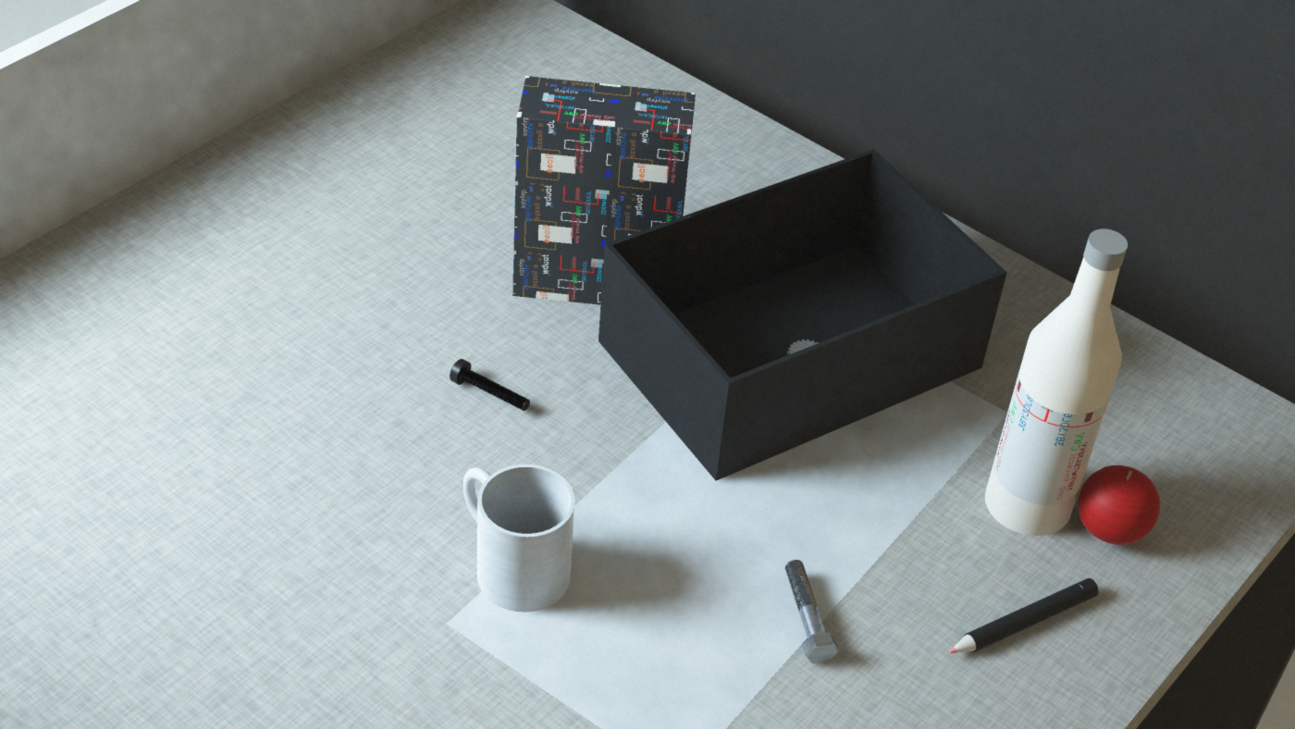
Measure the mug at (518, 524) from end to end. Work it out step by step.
Real size ≈ 11.8 cm
Edge pixels: (518, 464), (518, 611)
Size in the image = 611 - 464 = 147 px
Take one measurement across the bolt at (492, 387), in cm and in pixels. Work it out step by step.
Real size ≈ 8.0 cm
Edge pixels: (452, 367), (528, 405)
Size in the image = √((528 - 452)² + (405 - 367)²) = 85 px
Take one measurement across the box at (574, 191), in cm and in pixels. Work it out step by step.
Real size ≈ 15.3 cm
Edge pixels: (515, 185), (684, 202)
Size in the image = √((684 - 515)² + (202 - 185)²) = 170 px
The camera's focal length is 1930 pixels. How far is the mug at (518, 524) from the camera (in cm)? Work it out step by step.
Depth = focal length · real size / size in the image = 1930 · 11.8 / 147 = 154.9 cm
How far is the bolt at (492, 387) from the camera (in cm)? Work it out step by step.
Depth = focal length · real size / size in the image = 1930 · 8.0 / 85 = 181.6 cm
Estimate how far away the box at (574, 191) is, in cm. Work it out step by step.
Depth = focal length · real size / size in the image = 1930 · 15.3 / 170 = 173.7 cm
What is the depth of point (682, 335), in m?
1.641
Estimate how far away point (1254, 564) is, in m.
1.652
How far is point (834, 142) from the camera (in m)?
2.170
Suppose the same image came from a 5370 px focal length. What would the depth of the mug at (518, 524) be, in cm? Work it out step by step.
Depth = focal length · real size / size in the image = 5370 · 11.8 / 147 = 431.1 cm
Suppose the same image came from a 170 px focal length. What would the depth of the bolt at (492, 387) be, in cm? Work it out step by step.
Depth = focal length · real size / size in the image = 170 · 8.0 / 85 = 16.0 cm
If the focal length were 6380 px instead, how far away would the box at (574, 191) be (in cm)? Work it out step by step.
Depth = focal length · real size / size in the image = 6380 · 15.3 / 170 = 574.2 cm
